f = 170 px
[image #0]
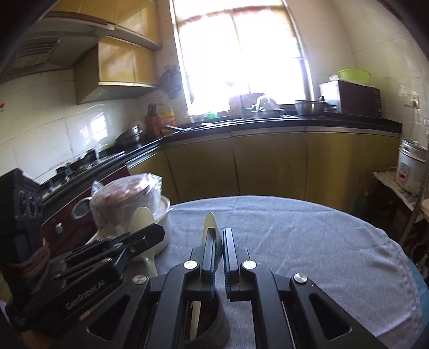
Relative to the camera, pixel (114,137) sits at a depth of 117.0 cm.
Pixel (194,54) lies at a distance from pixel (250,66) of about 55.2 cm.
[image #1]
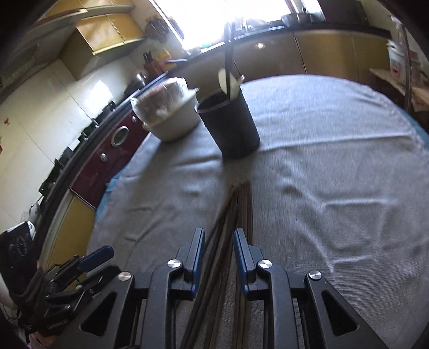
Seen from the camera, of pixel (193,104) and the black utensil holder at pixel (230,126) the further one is pixel (193,104).
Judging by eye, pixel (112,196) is 43.0 cm from the camera.
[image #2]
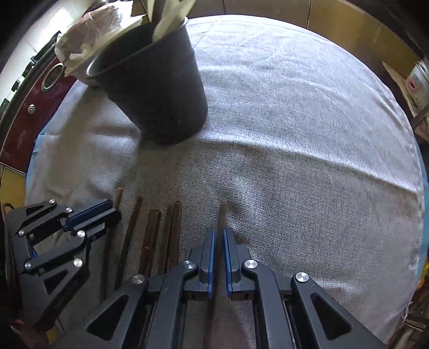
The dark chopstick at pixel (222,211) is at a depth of 13.2 cm.
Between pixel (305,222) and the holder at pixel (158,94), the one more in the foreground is the holder at pixel (158,94).
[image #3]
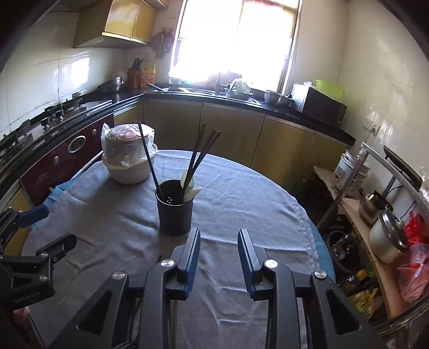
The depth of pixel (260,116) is 101.1 cm.
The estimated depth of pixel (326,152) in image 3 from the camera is 110.1 cm.
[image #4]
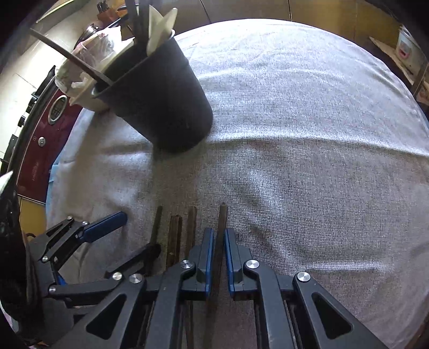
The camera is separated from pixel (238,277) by 7.3 cm.
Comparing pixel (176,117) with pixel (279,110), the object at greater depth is pixel (279,110).
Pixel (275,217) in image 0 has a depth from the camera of 36.9 cm.
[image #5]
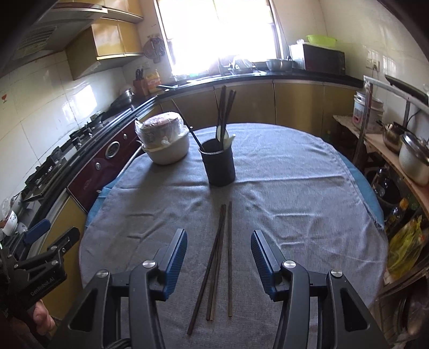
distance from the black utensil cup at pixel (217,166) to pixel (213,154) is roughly 3.7 cm
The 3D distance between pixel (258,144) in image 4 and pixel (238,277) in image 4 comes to 11.1 cm.
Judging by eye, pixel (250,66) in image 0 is 116.6 cm from the camera.
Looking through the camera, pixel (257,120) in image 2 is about 14.8 cm away.
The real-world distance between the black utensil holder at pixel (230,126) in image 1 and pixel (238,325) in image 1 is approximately 25.4 cm.
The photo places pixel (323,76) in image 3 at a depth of 113.7 cm.
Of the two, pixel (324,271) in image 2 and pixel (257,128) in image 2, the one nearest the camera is pixel (324,271) in image 2.
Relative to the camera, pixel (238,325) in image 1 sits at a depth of 12.7 cm.
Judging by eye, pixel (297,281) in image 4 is 6.2 cm from the camera.
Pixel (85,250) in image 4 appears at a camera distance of 17.8 cm.
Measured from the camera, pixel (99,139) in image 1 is 47.9 cm away.
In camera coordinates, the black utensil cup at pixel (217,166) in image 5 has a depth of 38.5 cm.
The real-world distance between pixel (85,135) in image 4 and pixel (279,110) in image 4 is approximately 37.8 cm.
